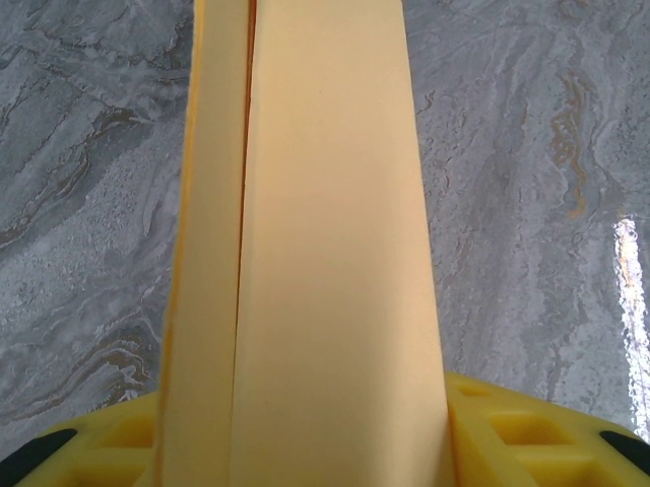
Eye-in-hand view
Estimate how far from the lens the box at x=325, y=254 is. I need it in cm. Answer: 6.9 centimetres.
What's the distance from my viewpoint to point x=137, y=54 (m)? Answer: 0.282 metres.
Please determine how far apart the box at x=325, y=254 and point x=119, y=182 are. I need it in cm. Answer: 22.2 centimetres.
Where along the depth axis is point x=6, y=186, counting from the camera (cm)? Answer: 27.0 centimetres.
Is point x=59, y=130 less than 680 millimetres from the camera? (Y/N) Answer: Y.
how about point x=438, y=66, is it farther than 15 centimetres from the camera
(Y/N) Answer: Y.
